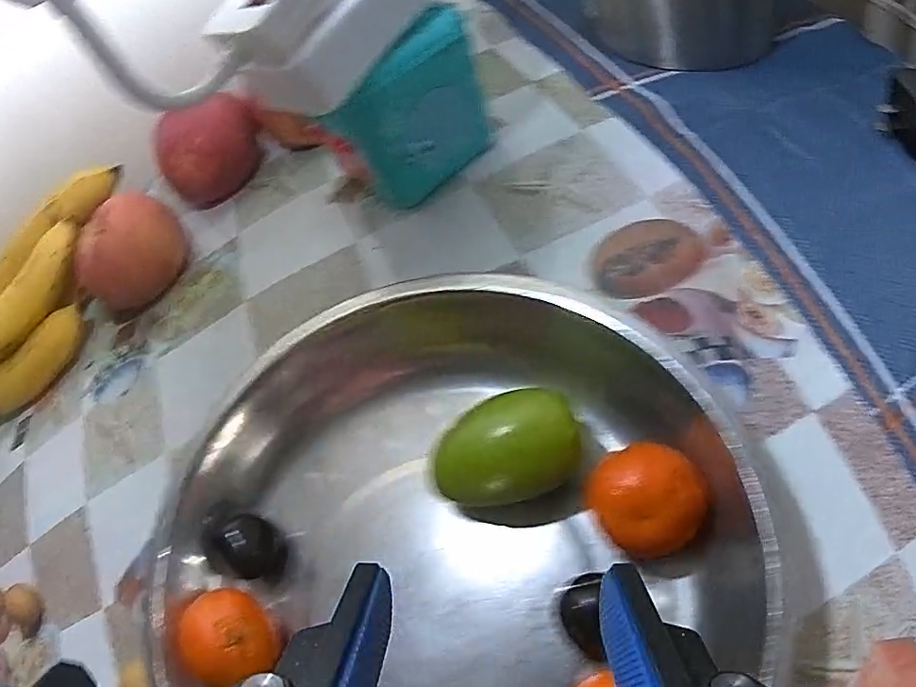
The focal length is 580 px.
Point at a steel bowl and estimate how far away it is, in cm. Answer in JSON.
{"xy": [323, 444], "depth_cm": 23.6}
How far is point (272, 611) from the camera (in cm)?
21.7
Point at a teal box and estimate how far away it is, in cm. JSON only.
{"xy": [417, 120], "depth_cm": 23.8}
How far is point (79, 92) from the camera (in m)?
0.289
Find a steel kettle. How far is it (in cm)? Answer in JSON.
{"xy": [653, 1], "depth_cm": 25.0}
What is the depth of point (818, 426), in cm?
18.9
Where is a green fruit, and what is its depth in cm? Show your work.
Location: (517, 444)
Opposite edges: (433, 473), (579, 424)
Span in pixels = √((579 - 433)² + (473 - 424)²) = 154 px
True span ≈ 5.2 cm
Distance = focal length · true span / span in pixels = 580 · 5.2 / 154 = 19.6 cm
